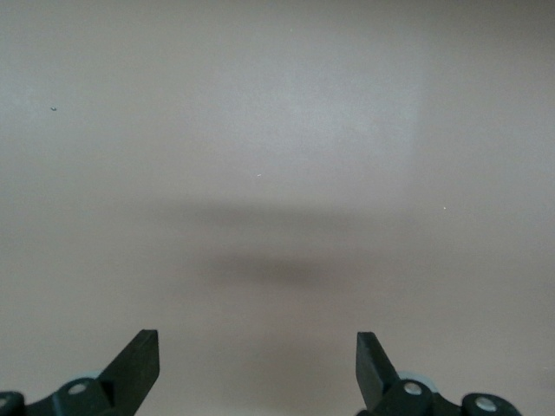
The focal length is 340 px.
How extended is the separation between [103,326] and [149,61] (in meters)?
0.415

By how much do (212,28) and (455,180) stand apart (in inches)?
15.98

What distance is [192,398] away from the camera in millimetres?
550

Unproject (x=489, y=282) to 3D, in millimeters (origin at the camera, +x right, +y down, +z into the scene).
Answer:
(316, 106, 503)

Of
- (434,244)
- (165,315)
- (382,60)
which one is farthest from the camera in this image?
(165,315)

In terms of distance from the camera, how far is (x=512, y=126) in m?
0.467

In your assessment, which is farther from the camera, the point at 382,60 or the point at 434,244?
the point at 434,244

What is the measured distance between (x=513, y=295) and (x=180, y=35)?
61.9 centimetres

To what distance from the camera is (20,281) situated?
0.529 metres

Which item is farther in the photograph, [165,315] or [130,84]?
[165,315]

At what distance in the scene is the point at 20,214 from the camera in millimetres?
512

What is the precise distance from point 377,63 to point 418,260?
11.40 inches

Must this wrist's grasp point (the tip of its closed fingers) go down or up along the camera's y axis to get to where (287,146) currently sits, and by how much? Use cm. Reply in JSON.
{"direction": "up", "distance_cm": 15.5}

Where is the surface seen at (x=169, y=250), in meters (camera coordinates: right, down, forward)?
(-0.169, 0.060, 0.513)

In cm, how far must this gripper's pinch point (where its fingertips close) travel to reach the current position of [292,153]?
35.3

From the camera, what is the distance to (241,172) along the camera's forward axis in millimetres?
491

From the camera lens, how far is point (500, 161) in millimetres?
475

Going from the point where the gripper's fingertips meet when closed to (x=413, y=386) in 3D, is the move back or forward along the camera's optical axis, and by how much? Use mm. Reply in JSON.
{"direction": "back", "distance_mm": 61}

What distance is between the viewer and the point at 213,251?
1.675 feet

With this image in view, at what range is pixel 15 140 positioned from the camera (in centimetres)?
49.5

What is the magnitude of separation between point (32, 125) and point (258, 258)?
0.388 m

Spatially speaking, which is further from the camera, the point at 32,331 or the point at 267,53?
the point at 32,331

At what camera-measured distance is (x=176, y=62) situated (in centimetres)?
47.0

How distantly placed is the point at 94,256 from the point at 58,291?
8.7 centimetres

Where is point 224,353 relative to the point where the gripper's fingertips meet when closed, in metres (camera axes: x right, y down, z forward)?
(-0.079, 0.164, 0.371)

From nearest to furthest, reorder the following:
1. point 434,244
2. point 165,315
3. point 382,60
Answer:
point 382,60 → point 434,244 → point 165,315

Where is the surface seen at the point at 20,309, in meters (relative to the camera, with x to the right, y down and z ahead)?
(-0.419, 0.158, 0.537)
